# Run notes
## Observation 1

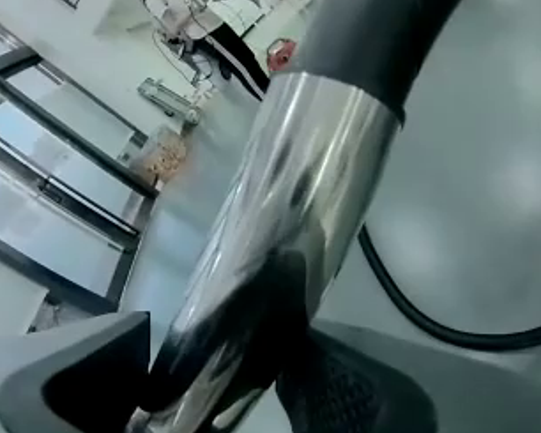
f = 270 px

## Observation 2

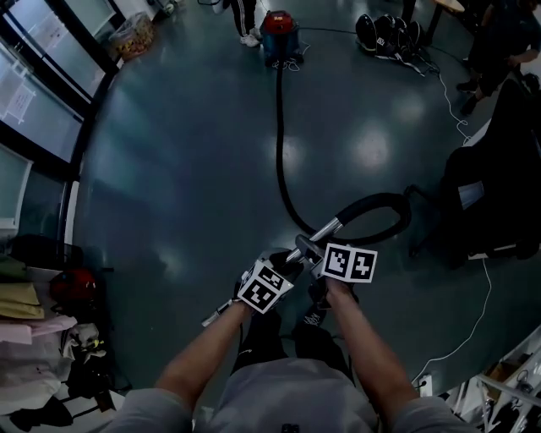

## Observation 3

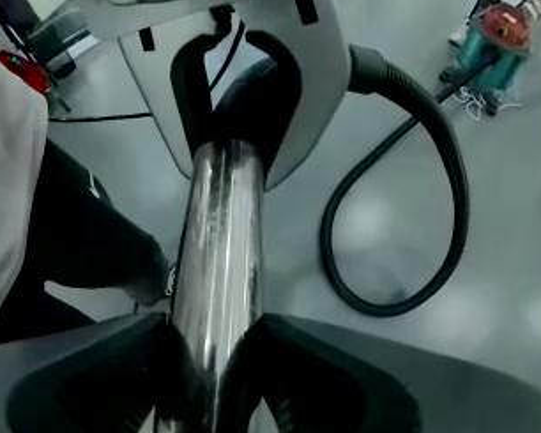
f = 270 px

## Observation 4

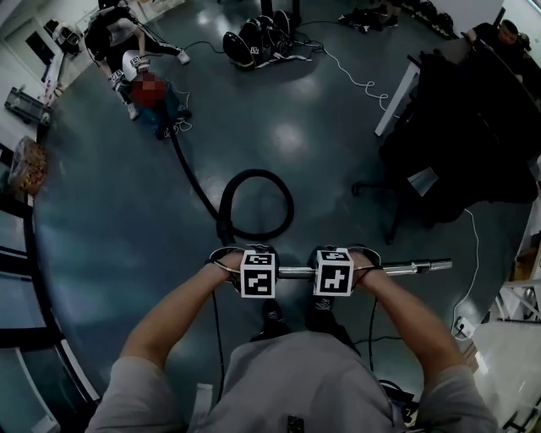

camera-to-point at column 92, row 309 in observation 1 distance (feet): 6.2
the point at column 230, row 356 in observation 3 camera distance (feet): 0.3
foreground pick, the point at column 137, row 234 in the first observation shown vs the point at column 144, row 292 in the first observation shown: point at column 144, row 292 in the first observation shown
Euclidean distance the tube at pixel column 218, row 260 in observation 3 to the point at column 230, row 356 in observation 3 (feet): 0.1
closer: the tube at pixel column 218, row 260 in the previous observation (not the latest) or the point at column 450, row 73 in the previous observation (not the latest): tube at pixel column 218, row 260 in the previous observation (not the latest)
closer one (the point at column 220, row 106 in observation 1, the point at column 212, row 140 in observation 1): point at column 212, row 140 in observation 1
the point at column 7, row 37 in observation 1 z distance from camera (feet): 6.9
